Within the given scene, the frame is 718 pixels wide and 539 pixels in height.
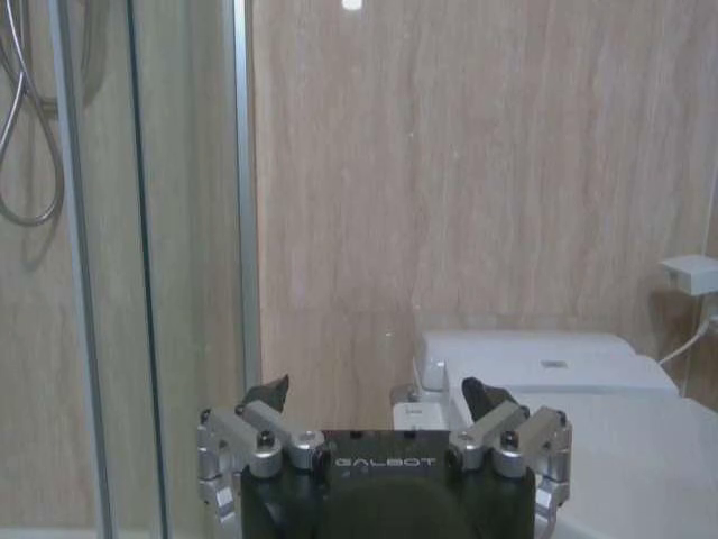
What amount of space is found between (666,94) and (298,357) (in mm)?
960

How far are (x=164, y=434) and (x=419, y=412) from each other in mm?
415

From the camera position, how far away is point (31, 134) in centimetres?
81.0

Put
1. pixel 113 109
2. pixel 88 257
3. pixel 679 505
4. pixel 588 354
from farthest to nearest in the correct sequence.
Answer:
pixel 113 109
pixel 588 354
pixel 88 257
pixel 679 505

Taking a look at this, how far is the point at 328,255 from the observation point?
860 mm

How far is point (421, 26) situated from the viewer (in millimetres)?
794

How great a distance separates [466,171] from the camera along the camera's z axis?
0.833 m

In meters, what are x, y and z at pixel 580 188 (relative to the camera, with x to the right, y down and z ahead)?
(0.498, -0.157, 0.841)

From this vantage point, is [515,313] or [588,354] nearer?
[588,354]

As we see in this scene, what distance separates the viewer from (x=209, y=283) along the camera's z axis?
0.775 m

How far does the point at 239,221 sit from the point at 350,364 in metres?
0.363

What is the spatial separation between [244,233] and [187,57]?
0.939 ft

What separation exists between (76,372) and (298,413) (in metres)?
0.536

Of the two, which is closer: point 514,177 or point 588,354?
point 588,354

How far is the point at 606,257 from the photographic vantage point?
0.867m

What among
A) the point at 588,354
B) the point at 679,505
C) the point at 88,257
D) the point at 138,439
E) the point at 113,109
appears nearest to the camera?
the point at 679,505

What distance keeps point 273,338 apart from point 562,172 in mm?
741

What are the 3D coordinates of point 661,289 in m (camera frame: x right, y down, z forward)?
(0.717, 0.019, 0.879)

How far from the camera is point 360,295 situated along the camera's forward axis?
2.868 ft

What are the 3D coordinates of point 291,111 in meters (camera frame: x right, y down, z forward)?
(-0.169, -0.282, 0.820)

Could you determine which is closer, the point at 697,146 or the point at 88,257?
the point at 88,257

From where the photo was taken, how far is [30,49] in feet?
2.560

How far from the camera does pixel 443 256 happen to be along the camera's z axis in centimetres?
86.3
